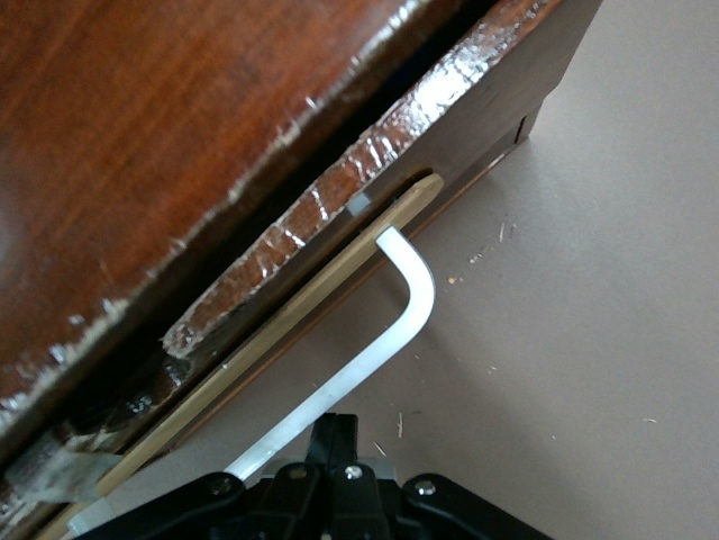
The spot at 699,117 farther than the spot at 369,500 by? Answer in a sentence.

Relative to the spot at 369,500, the spot at 699,117 is further back by 14.6 centimeters.

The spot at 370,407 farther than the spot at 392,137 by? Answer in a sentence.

Relative to the spot at 392,137, the spot at 370,407 is further back by 20.6 centimeters.

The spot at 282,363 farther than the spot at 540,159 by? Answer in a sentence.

Relative to the spot at 540,159, the spot at 282,363 is further back by 4.5 centimeters.

